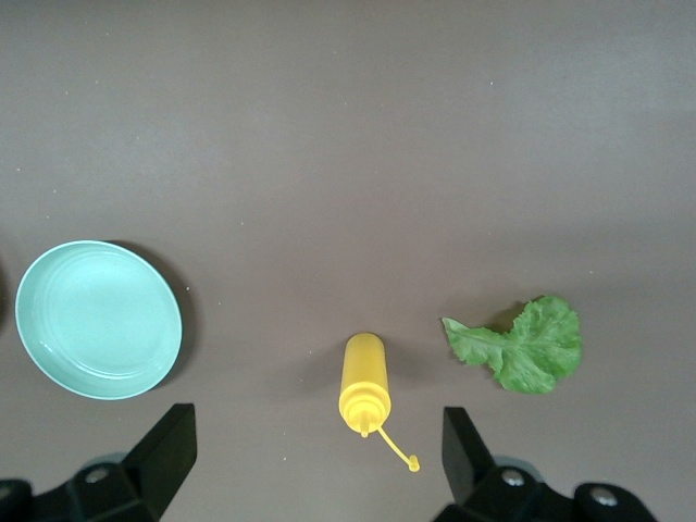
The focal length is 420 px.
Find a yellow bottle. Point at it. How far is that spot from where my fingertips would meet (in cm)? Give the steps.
Where the fingertips would meet: at (322, 415), depth: about 16.4 cm
Yellow bottle: at (364, 381), depth: about 38.6 cm
Ahead = object depth - fingertip depth = 38.6 - 16.4 = 22.2 cm
Right of the fingertips: about 2.4 cm
Down from the fingertips: about 4.9 cm
Total distance = sqrt(ahead^2 + right^2 + down^2) = sqrt(22.2^2 + 2.4^2 + 4.9^2) = 22.9 cm
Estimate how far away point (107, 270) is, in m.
0.501
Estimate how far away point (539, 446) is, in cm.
53.8
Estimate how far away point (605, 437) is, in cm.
53.2
